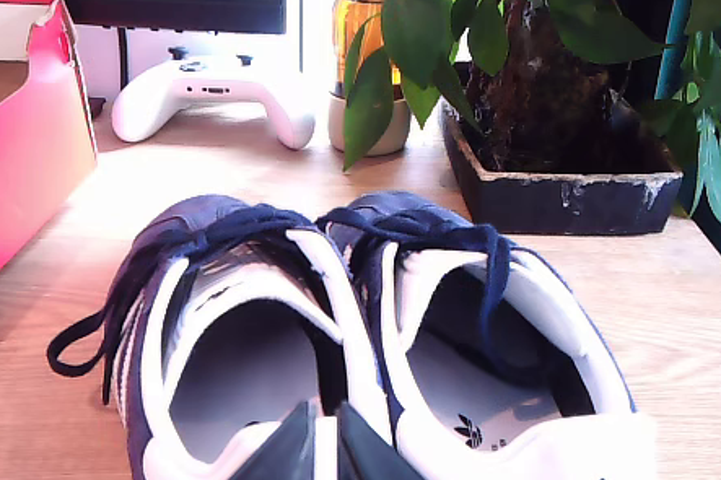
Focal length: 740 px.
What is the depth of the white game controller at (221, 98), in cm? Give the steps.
Physical span: about 15.1 cm
Edge pixels: (120, 93), (313, 103)
Apparent span = sqrt((313 - 120)^2 + (103 - 93)^2) = 193 px
Distance = focal length * physical span / apparent span = 740 * 15.1 / 193 = 57.9 cm
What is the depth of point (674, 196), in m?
0.434
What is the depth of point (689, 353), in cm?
35.9
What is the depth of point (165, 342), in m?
0.241
